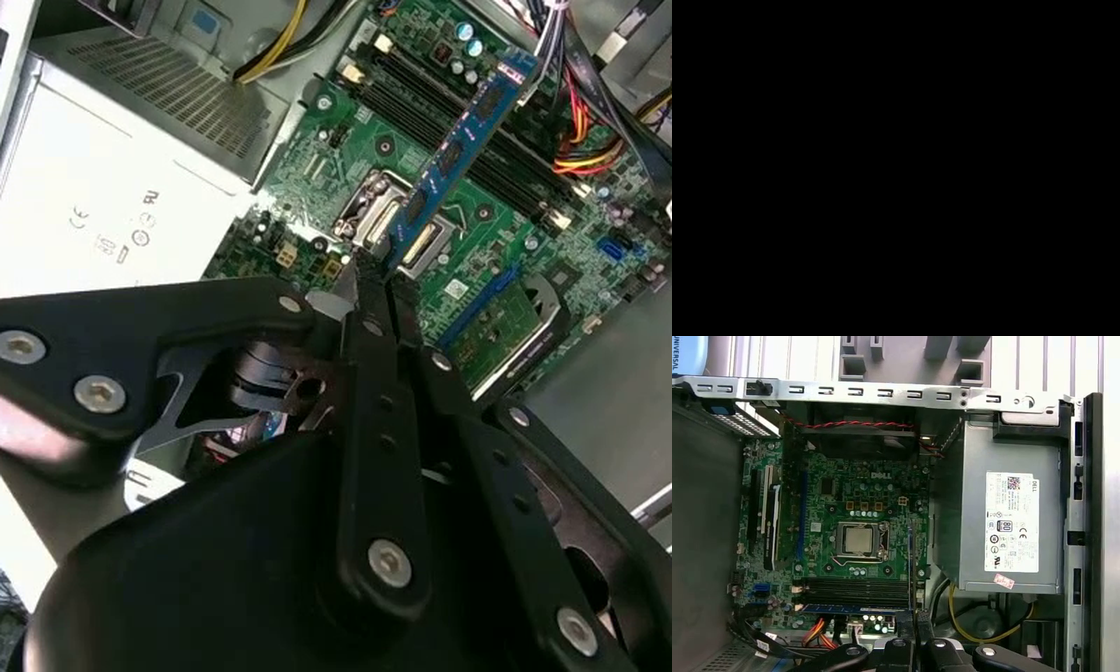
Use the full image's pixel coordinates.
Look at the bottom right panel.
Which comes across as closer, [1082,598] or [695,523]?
[1082,598]

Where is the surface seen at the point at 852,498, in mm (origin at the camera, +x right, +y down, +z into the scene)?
(-53, -11, 358)

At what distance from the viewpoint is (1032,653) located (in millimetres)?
215

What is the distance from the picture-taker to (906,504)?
358 mm

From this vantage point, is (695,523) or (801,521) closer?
(695,523)

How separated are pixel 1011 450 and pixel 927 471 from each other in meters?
0.148

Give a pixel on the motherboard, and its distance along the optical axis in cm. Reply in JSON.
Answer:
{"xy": [826, 496], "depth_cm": 35.8}

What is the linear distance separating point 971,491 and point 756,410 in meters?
0.207

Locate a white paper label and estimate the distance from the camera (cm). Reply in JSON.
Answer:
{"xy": [1011, 521], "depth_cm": 21.8}

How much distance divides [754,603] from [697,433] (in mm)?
205

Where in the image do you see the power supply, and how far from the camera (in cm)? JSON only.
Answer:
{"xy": [973, 476], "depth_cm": 22.0}

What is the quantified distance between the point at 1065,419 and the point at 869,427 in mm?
151

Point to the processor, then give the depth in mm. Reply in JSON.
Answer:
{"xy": [859, 539], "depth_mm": 351}

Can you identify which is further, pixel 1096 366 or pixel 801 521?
pixel 1096 366

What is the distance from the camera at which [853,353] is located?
36.6 cm

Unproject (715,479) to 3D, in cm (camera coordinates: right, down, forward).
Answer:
(-20.4, -3.1, 31.3)

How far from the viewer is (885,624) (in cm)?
34.1

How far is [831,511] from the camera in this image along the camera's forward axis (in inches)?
14.04

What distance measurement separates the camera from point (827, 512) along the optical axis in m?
0.357

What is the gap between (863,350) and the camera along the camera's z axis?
37.0 centimetres

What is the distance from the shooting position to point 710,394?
0.205 m
